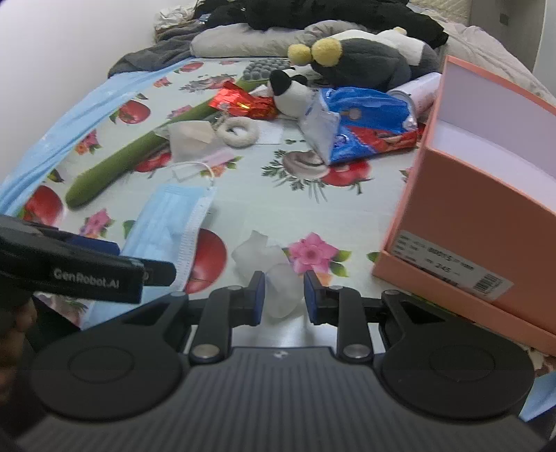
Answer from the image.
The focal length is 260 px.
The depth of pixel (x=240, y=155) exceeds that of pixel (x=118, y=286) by 7.7 inches.
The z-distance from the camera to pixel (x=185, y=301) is 3.7 inches.
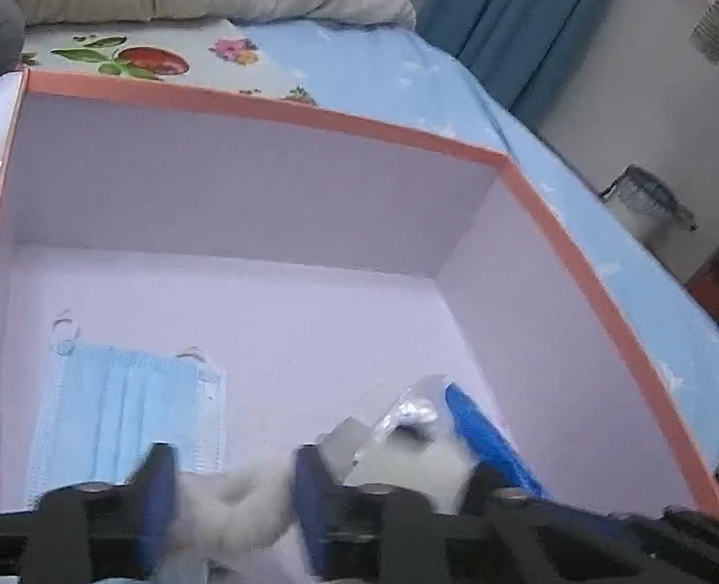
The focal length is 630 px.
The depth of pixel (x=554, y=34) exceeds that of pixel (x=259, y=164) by 67.3 inches.
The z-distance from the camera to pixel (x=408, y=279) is 18.0 inches.
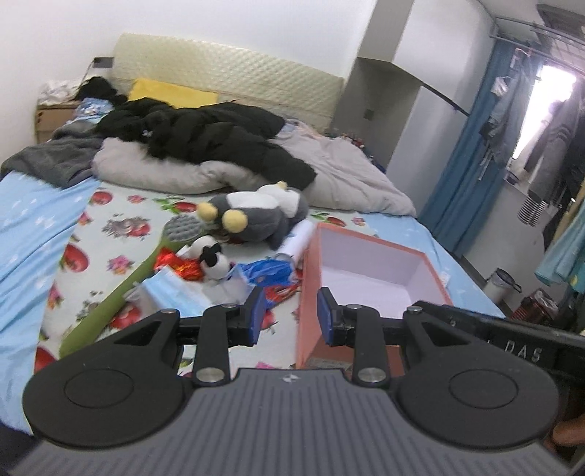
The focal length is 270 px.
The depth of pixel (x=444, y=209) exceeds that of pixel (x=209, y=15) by 36.3 inches.
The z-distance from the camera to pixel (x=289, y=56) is 72.5 inches.
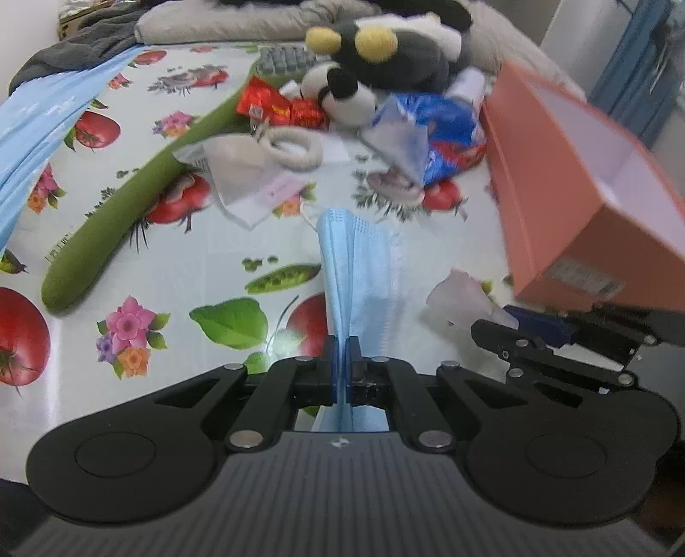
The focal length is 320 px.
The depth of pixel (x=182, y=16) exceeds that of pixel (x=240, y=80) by 2.5 inches.
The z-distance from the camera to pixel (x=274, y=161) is 11.3 inches.
